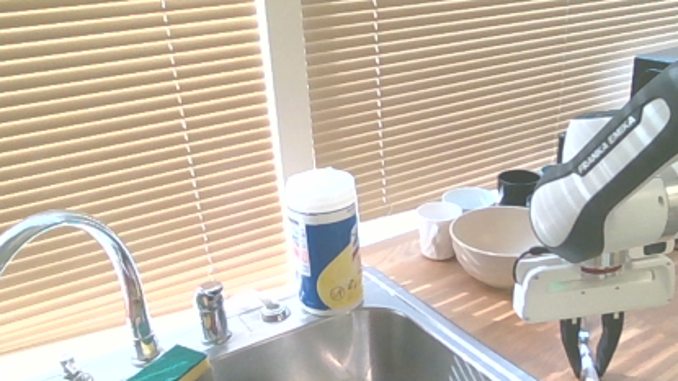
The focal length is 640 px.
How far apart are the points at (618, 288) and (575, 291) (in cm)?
5.4
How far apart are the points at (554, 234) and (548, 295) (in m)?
0.176
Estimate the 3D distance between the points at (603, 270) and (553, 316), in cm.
8.3
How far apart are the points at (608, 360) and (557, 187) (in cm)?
32.8
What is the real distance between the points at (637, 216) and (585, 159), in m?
0.090
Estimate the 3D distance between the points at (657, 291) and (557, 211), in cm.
26.9
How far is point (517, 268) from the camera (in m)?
0.786
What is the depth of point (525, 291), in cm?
78.1
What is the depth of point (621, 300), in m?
0.798
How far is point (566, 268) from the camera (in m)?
0.776
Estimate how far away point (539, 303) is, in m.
0.788
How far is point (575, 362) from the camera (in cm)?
83.1
